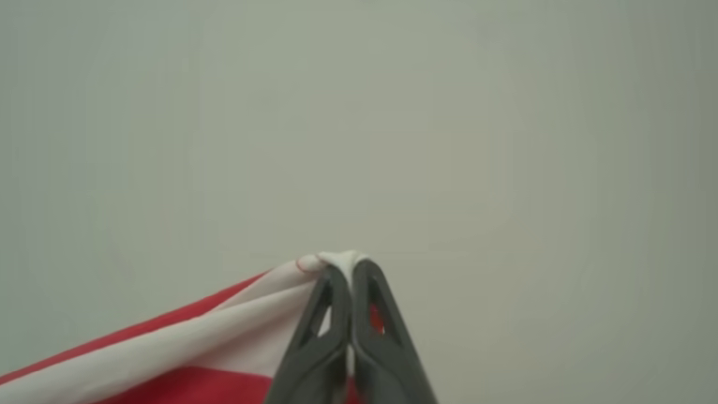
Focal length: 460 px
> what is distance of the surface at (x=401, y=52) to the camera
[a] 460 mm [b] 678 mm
a
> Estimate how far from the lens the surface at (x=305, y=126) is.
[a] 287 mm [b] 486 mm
b
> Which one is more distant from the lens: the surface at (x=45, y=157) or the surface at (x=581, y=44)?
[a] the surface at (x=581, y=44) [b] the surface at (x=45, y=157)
b
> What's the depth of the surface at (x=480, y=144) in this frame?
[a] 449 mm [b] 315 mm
a
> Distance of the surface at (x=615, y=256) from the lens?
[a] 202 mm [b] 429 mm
b
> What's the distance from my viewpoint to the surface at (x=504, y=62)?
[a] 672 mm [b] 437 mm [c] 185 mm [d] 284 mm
b
